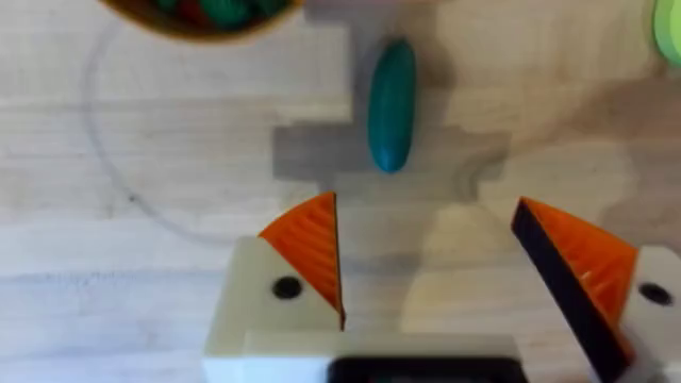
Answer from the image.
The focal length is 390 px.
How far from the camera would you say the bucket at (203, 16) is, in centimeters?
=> 21.7
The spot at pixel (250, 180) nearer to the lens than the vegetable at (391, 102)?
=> no
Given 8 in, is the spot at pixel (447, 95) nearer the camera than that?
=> no
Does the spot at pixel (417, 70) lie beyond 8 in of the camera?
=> yes
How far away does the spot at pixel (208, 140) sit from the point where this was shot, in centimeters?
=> 29.4
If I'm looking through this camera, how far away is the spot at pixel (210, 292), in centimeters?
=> 34.5
